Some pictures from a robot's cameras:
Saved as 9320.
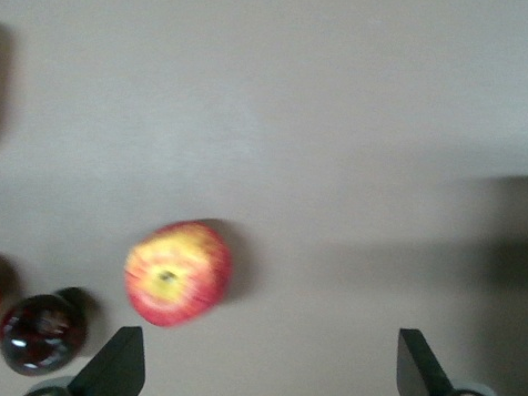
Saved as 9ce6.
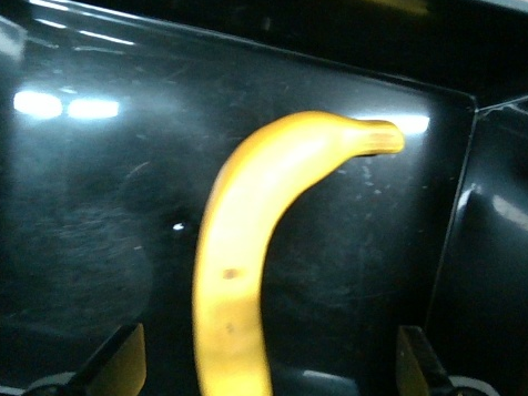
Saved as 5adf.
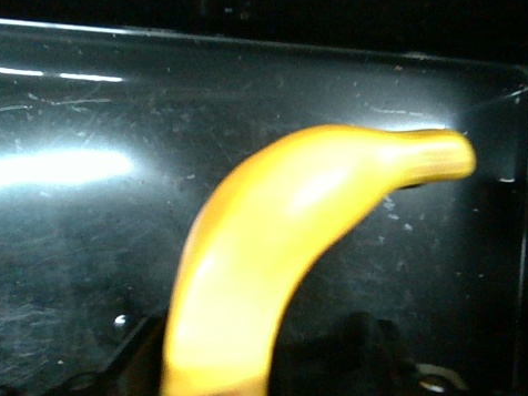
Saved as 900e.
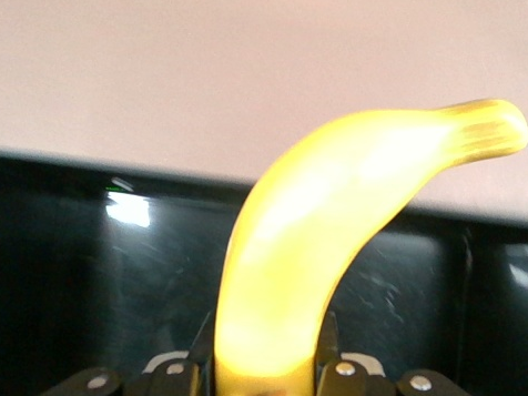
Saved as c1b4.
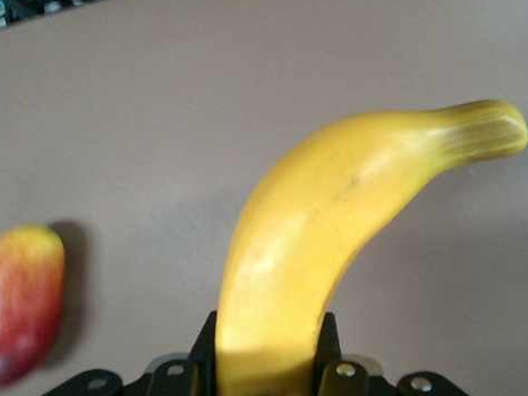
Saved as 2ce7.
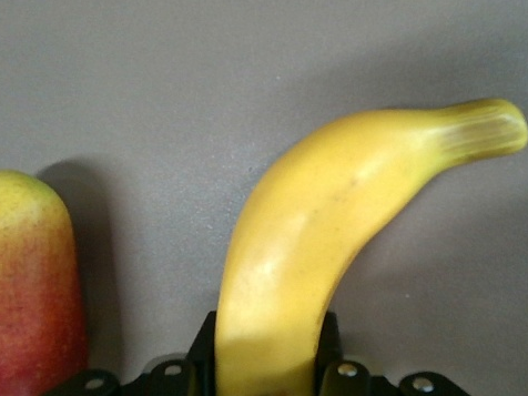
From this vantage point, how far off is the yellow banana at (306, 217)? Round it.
It's about 12cm away.
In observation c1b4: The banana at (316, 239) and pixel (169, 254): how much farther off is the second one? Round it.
21cm more distance.
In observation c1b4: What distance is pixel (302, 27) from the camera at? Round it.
31cm or so.
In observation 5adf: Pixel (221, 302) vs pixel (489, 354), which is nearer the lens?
Pixel (221, 302) is in front.
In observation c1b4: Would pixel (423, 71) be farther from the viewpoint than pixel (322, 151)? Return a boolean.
True
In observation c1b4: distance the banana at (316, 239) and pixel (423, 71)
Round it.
About 22cm.
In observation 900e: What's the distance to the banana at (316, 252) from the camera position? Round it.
That's 12cm.
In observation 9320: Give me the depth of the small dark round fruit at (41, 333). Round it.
Somewhere near 33cm.
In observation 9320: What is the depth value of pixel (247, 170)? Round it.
The camera is 34cm from pixel (247, 170).
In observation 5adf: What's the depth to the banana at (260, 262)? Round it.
It's roughly 12cm from the lens.
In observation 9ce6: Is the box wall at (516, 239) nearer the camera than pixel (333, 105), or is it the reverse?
The box wall at (516, 239) sits closer.
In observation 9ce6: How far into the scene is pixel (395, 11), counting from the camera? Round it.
About 16cm from the camera.
